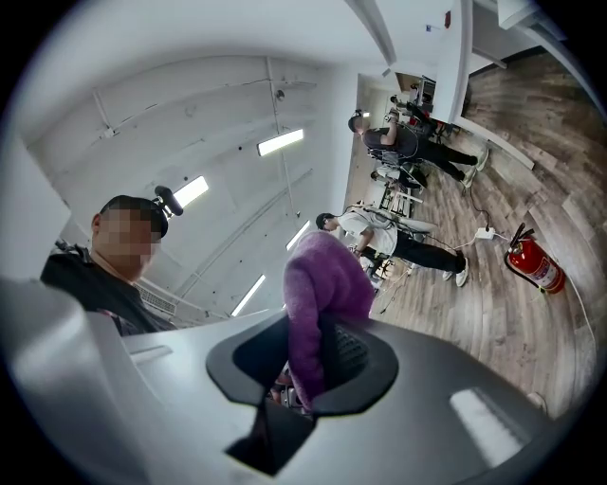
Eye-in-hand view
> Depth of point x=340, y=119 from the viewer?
About 287 centimeters.
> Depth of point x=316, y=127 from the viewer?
About 327 centimeters.
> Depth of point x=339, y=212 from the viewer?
About 514 centimeters.
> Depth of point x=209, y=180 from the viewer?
About 192 centimeters.
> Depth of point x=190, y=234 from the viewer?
About 197 centimeters.
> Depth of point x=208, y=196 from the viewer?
About 203 centimeters.
